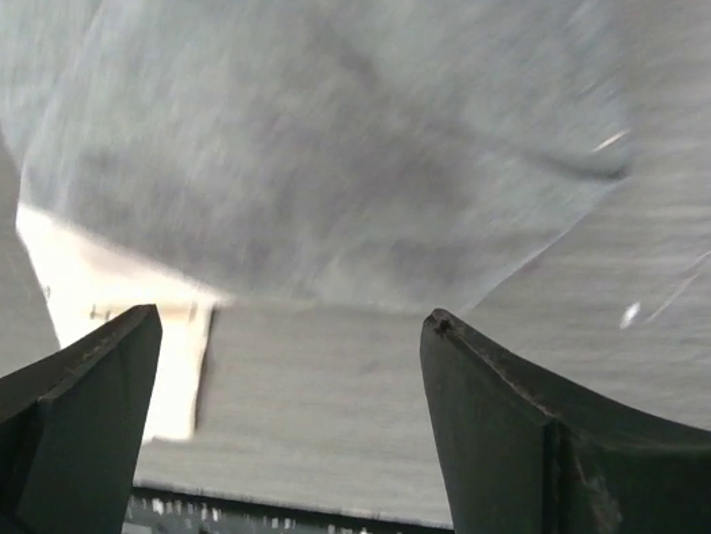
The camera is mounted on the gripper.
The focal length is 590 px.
**So how far away from us is pixel (14,178) in this picture, in cm?**
23.5 cm

**is the camera less than 40 cm away from pixel (375,129)**
Yes

**What is the depth value of pixel (268,60), in cm?**
20.0 cm

**Estimate depth: pixel (68,523). (Unit: cm)**
9.0 cm

